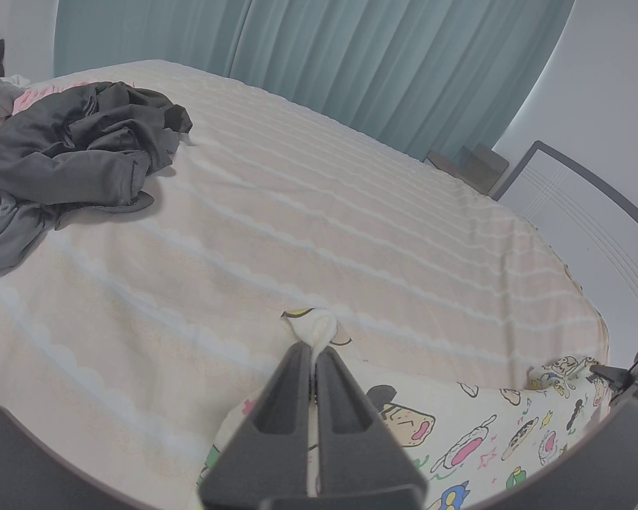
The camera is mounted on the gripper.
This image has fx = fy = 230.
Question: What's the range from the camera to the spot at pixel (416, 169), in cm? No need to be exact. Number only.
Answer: 84

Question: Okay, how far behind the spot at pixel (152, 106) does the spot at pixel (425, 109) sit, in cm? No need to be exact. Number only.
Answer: 87

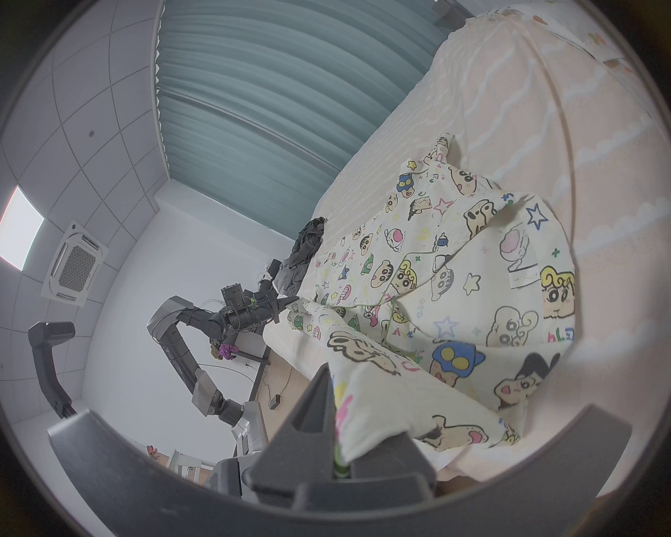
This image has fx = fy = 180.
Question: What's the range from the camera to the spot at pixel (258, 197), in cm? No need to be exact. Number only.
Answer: 230

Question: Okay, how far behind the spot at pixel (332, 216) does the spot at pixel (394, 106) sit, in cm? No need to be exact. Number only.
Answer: 15

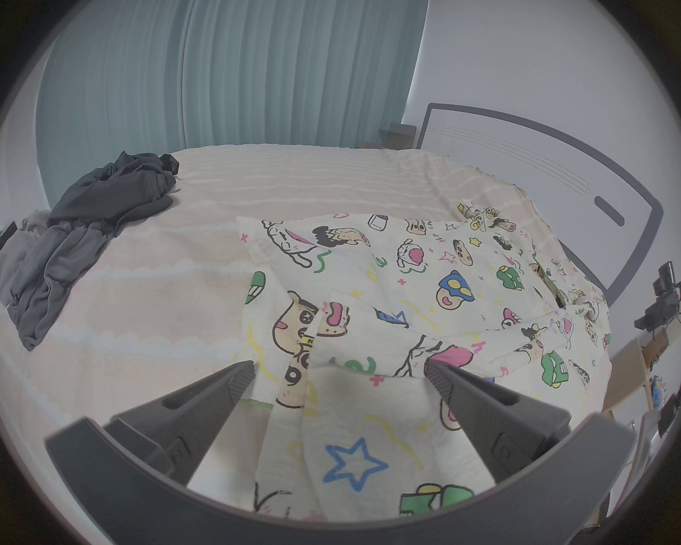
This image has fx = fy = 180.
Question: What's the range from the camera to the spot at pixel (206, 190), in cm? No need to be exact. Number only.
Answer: 29

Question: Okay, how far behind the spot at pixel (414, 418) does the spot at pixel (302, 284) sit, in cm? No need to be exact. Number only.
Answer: 5

